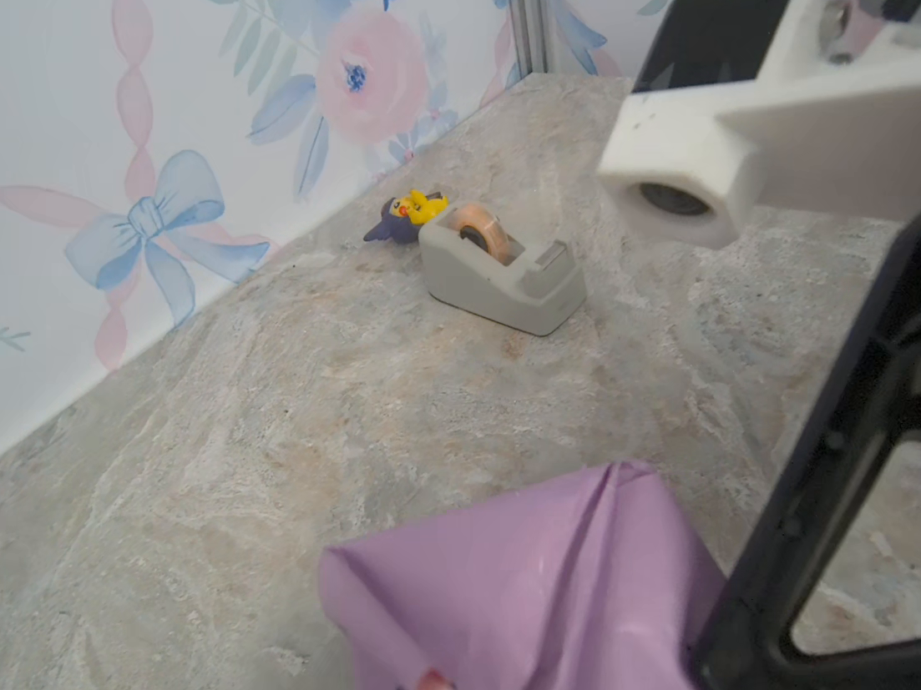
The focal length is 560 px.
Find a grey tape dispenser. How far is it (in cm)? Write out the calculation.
Location: (499, 274)
Edges: (419, 235), (579, 306)
Apparent size = √((579 − 419)² + (306 − 235)²) = 175 px
Physical size ≈ 12.5 cm
Depth = focal length × physical size / apparent size = 560 × 12.5 / 175 = 40.0 cm
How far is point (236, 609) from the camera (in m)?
0.297
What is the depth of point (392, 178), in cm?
59.8
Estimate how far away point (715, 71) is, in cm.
11.9
